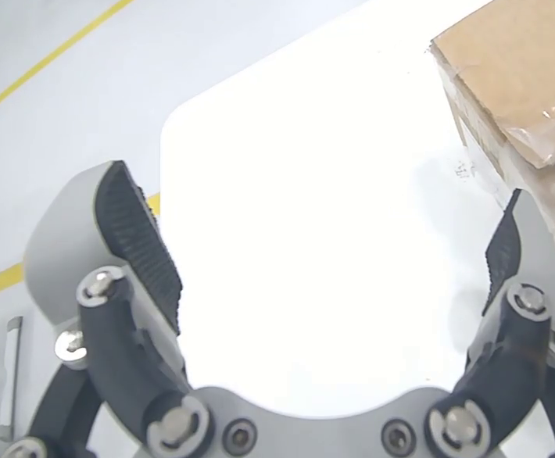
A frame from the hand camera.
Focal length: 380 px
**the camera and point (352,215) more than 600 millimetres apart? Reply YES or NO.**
NO

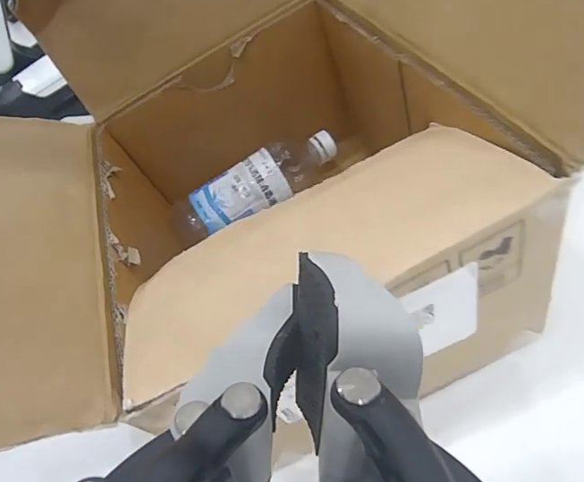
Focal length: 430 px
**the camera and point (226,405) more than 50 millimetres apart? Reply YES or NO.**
YES

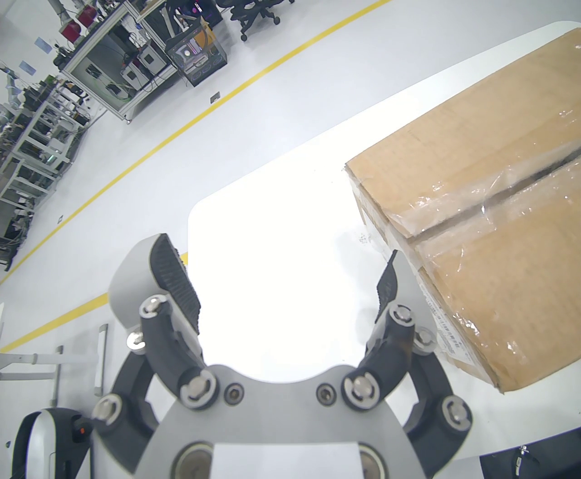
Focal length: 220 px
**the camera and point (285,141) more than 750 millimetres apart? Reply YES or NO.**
YES

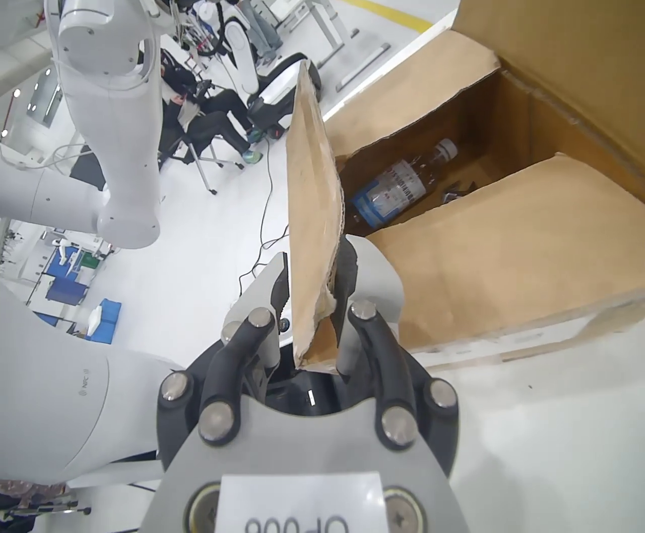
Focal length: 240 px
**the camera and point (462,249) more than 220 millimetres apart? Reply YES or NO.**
NO

